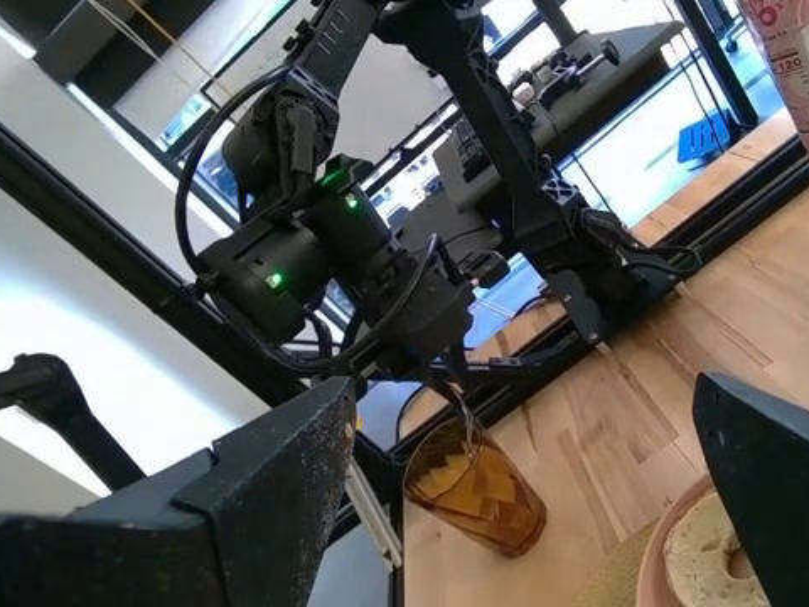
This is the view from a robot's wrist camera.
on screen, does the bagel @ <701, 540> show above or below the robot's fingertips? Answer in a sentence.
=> In the shot, the bagel @ <701, 540> is below the robot's fingertips.
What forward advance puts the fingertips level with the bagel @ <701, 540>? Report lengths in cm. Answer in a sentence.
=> The axial distance from the jaws to the bagel @ <701, 540> is 18.8 cm.
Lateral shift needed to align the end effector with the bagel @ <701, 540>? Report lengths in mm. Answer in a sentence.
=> The left/right displacement of the bagel @ <701, 540> relative to the tool tip is 141 mm to the right.
